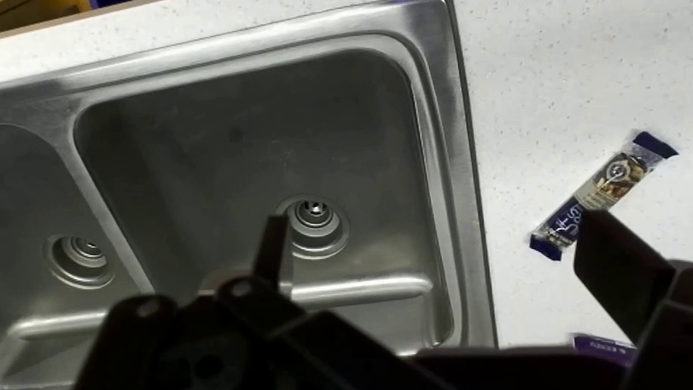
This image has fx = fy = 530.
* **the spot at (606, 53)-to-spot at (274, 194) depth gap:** 26.8cm.
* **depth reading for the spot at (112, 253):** 82.2cm.
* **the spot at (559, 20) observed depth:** 44.6cm.
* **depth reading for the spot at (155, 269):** 67.0cm.
